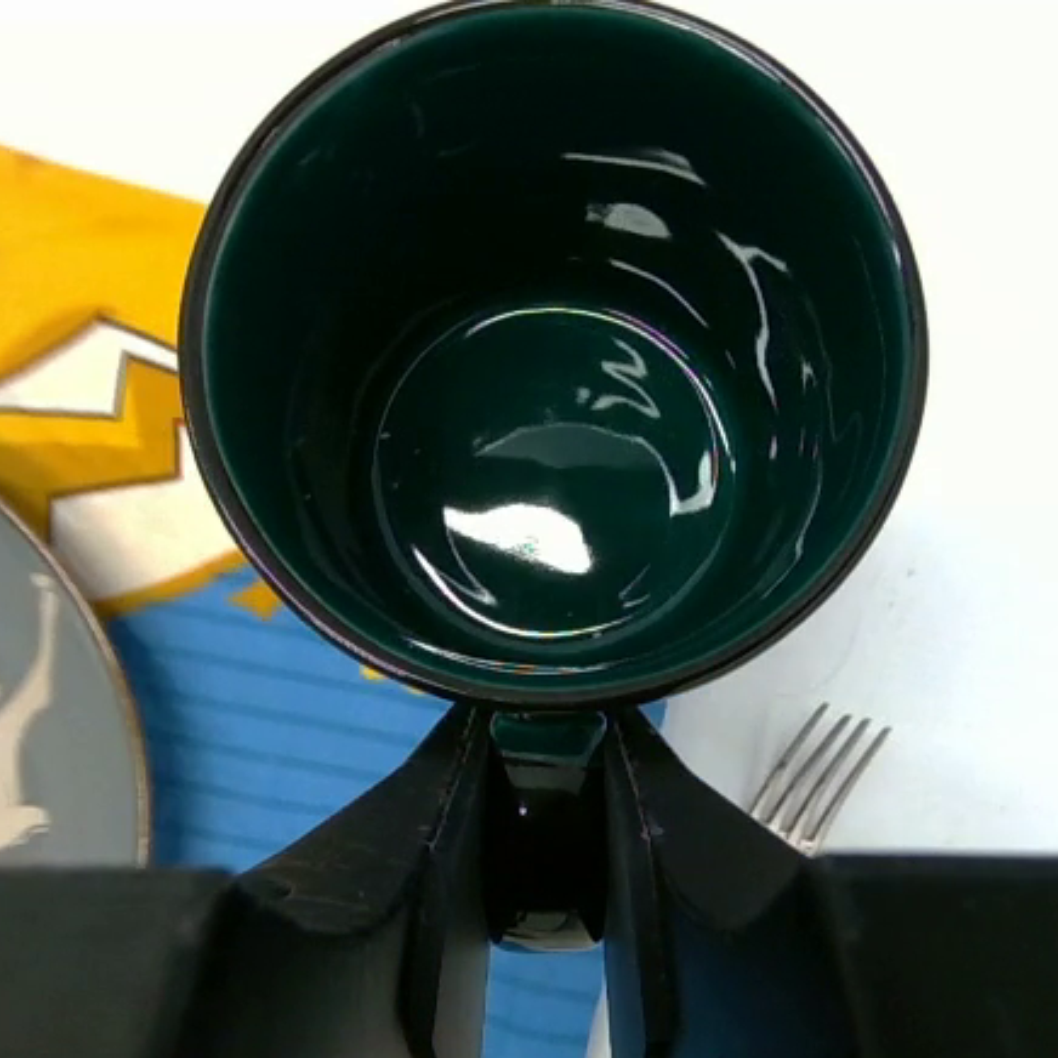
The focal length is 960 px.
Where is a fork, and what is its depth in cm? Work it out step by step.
Pixel: (799, 801)
Edges: (783, 752), (849, 792)
Size in pixels = √((849 − 783)² + (792 − 752)²) = 77 px
Physical size ≈ 2.3 cm
Depth = focal length × physical size ÷ size in pixels = 960 × 2.3 ÷ 77 = 28.7 cm
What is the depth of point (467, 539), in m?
0.16
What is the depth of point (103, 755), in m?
0.23
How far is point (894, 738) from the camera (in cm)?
28.0
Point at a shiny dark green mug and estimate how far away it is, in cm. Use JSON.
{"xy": [556, 314], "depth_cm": 16.2}
